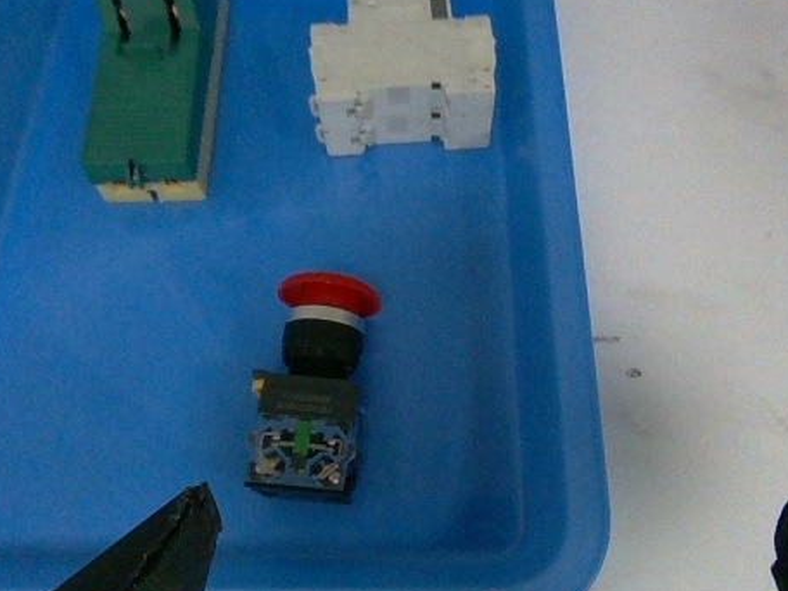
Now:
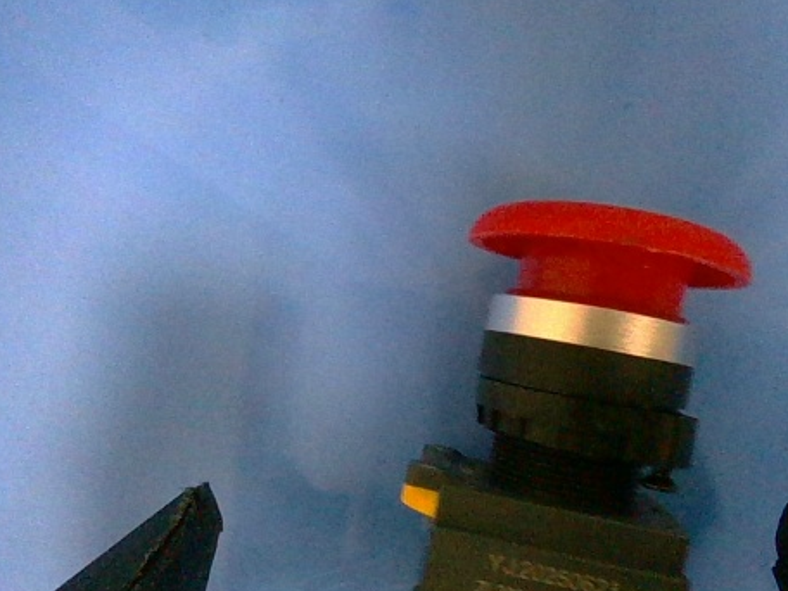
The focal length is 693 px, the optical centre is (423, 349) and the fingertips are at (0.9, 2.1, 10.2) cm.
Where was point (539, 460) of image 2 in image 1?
[304, 364]
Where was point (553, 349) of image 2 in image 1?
[307, 321]
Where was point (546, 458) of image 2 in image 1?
[307, 363]
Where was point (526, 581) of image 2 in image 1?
[296, 400]
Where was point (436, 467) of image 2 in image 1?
[263, 372]
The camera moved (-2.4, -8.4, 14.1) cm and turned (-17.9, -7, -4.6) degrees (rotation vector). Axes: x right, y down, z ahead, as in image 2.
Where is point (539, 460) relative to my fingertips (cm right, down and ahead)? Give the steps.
Same point in image 1: (304, 364)
Lens distortion: small
Corrected for the turn = (304, 364) rotated by (17.9, 7, 4.6) degrees = (395, 136)
Disparity in y = 136 − 460 = -324 px
Pixels from centre = 136 − 349 = -213 px
Depth = (focal length × move down − pixels from centre × move ahead) ÷ disparity = (693 × (-8.4) − (-213) × 14.1) ÷ (-324) = (-5821.2 − (-3003.3)) ÷ (-324) = -2817.9 ÷ (-324) = 8.7 cm
Right of the camera = (x − centre x) × depth ÷ focal length = (539 − 423) × 8.7 ÷ 693 = 1.5 cm
Down from the camera = (y − centre y) × depth ÷ focal length = (460 − 349) × 8.7 ÷ 693 = 1.4 cm
Offset = (right, down, depth) − fingertips = (1.5, 1.4, 8.7) − (0.9, 2.1, 10.2) = (0.6, -0.7, -1.5) cm
Between the fingers? maybe
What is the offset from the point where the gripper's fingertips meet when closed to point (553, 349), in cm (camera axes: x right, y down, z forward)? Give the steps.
Same point in image 1: (307, 321)
Lens distortion: small
Corrected for the turn = (307, 321) rotated by (17.9, 7, 4.6) degrees = (400, 89)
Disparity in y = 89 − 349 = -260 px
Pixels from centre = 89 − 349 = -260 px
Depth = (focal length × move down − pixels from centre × move ahead) ÷ disparity = (693 × (-8.4) − (-260) × 14.1) ÷ (-260) = (-5821.2 − (-3666)) ÷ (-260) = -2155.2 ÷ (-260) = 8.3 cm
Right of the camera = (x − centre x) × depth ÷ focal length = (553 − 423) × 8.3 ÷ 693 = 1.6 cm
Down from the camera = (y − centre y) × depth ÷ focal length = (349 − 349) × 8.3 ÷ 693 = 0.0 cm
Offset = (right, down, depth) − fingertips = (1.6, 0.0, 8.3) − (0.9, 2.1, 10.2) = (0.7, -2.1, -1.9) cm
Between the fingers? no
